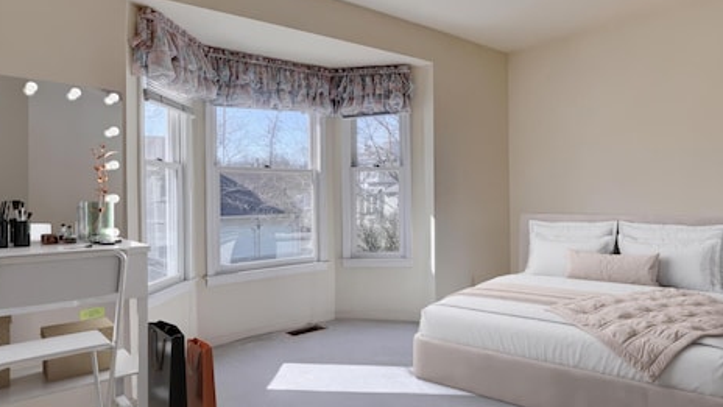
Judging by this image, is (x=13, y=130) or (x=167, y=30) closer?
(x=13, y=130)

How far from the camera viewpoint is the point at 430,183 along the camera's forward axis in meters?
4.41

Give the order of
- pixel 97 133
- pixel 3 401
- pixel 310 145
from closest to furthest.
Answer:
pixel 3 401 → pixel 97 133 → pixel 310 145

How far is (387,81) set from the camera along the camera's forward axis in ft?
14.4

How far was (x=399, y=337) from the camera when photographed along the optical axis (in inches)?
160

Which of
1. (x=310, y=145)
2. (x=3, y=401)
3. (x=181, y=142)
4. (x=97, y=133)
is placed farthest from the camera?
(x=310, y=145)

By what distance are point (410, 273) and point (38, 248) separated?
9.55 feet

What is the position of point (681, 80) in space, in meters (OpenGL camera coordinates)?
(2.51, 0.96, -3.85)

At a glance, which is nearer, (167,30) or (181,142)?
(167,30)

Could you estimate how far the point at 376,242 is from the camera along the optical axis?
4714 millimetres

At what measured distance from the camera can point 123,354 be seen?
268 centimetres

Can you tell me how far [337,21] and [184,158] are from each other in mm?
1500

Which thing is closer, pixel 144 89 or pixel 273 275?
pixel 144 89

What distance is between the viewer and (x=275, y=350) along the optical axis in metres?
3.84

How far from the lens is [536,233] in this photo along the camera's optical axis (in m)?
4.32

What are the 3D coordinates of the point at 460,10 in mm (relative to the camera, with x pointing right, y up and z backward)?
(757, 1472, -3861)

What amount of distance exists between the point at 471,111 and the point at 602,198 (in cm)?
138

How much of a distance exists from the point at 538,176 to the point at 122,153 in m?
3.51

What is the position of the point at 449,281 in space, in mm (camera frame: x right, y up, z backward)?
(775, -677, -4499)

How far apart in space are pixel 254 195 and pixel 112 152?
1.58m

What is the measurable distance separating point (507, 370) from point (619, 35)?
10.0 feet

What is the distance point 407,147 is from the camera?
455 cm

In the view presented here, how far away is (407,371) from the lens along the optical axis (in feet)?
10.8
